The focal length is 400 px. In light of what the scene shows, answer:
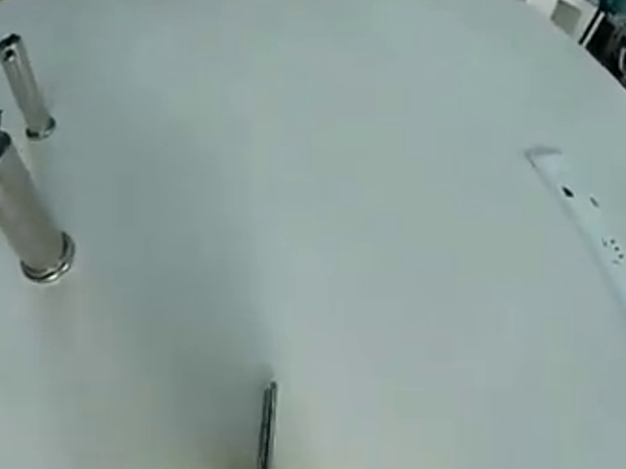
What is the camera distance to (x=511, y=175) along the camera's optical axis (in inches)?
9.32

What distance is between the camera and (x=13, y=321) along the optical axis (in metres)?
0.12

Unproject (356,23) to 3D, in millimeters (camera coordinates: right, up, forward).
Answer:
(47, 194, 322)

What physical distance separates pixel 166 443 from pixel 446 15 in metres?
0.50

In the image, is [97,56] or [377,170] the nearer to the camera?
[377,170]

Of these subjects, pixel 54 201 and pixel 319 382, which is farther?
pixel 54 201

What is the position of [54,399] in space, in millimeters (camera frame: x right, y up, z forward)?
(-90, -56, 108)

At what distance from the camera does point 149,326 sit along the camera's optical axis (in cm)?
13.3

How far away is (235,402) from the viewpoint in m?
0.12

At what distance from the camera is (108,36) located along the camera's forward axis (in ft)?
0.82

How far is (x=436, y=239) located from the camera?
187mm

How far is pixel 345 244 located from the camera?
17.2cm

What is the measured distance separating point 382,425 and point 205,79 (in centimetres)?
21.2

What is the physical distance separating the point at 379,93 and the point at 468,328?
0.16 metres

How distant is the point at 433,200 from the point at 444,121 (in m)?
0.08

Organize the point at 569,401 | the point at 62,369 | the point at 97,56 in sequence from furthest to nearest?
the point at 97,56
the point at 569,401
the point at 62,369

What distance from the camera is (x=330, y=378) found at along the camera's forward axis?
0.14 metres

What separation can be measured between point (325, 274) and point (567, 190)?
216 millimetres

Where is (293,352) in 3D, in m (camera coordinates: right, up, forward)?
(-0.007, -0.043, 0.139)

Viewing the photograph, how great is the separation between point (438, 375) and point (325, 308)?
0.178ft

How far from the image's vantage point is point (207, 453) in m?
0.11

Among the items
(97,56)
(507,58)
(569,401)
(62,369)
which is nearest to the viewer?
(62,369)

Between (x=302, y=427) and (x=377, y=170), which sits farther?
(x=377, y=170)
